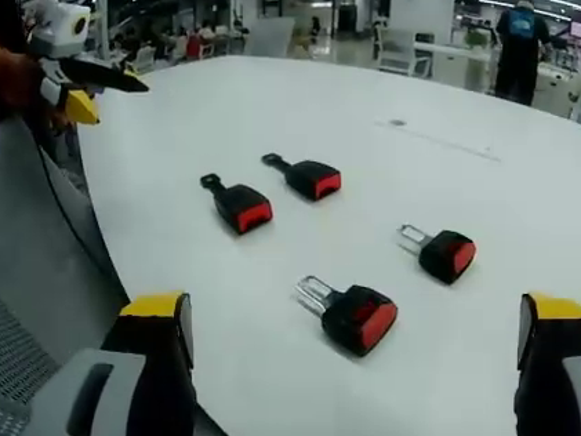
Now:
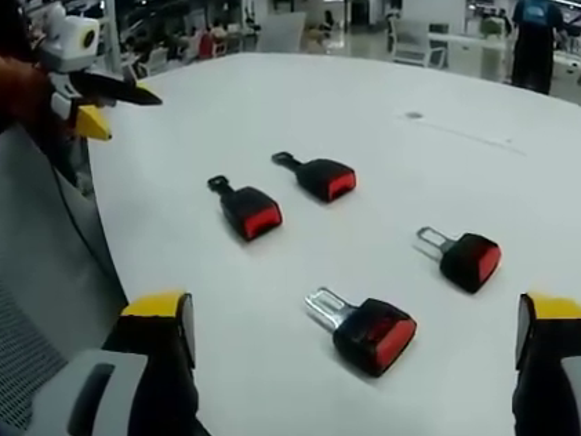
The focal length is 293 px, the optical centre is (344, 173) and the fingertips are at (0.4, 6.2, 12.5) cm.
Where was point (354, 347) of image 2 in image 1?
[341, 328]
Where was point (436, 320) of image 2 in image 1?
[416, 307]
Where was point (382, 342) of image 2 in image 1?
[367, 324]
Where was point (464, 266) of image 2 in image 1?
[441, 260]
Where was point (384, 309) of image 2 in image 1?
[367, 294]
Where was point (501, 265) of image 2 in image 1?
[476, 260]
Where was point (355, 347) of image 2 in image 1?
[342, 328]
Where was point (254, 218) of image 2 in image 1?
[246, 213]
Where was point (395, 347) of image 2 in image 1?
[378, 328]
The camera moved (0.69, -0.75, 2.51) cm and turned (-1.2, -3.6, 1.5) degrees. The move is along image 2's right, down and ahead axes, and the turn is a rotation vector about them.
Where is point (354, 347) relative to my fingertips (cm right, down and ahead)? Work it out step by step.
Match in image 1: (341, 328)
Lens distortion: too large to triangulate
Depth by eye ~ 17.9 cm
Right of the camera ~ 0.7 cm
Down from the camera ~ 12.2 cm
Offset = (right, down, depth) - fingertips = (0.7, 12.2, 17.9) - (0.4, 6.2, 12.5) = (0.3, 6.0, 5.4) cm
Between the fingers? no
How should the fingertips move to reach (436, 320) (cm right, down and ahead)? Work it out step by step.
Match in image 1: (416, 307)
Lens distortion: too large to triangulate
Depth by eye ~ 21.5 cm
Right of the camera ~ 7.8 cm
Down from the camera ~ 12.4 cm
Offset = (right, down, depth) - fingertips = (7.8, 12.4, 21.5) - (0.4, 6.2, 12.5) = (7.4, 6.2, 9.0) cm
Between the fingers? no
